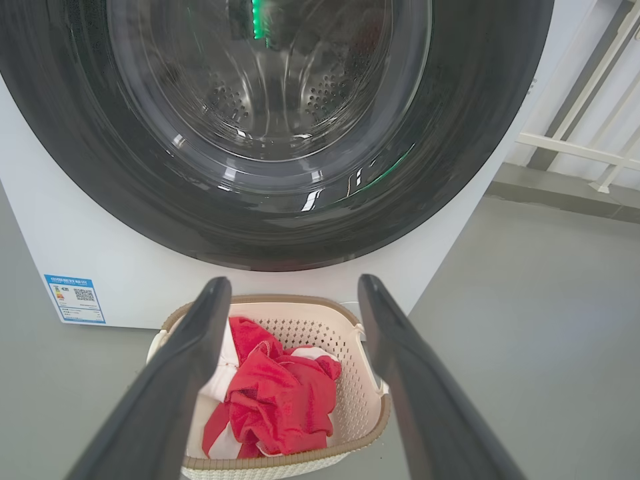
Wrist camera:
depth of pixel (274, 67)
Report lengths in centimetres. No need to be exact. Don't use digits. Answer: thirty-four centimetres
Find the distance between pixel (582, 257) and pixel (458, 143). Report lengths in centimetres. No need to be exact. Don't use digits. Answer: ninety-eight centimetres
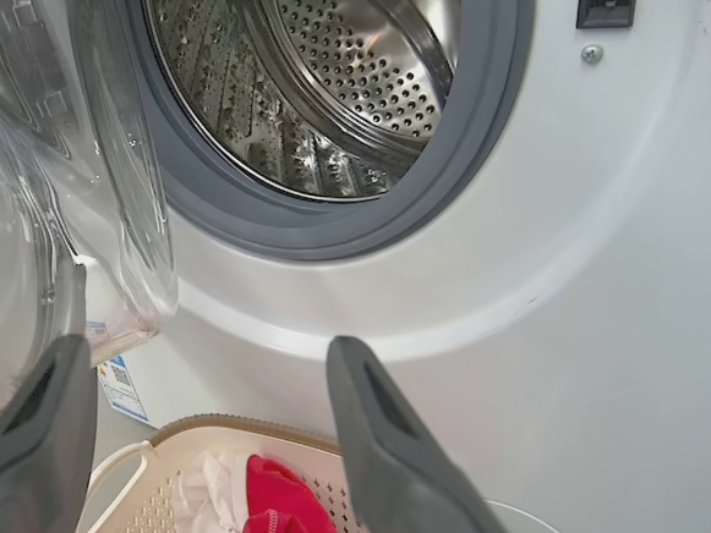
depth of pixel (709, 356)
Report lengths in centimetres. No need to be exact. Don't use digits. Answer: thirty-four centimetres
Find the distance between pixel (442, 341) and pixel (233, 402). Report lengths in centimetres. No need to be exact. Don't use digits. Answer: twenty-four centimetres
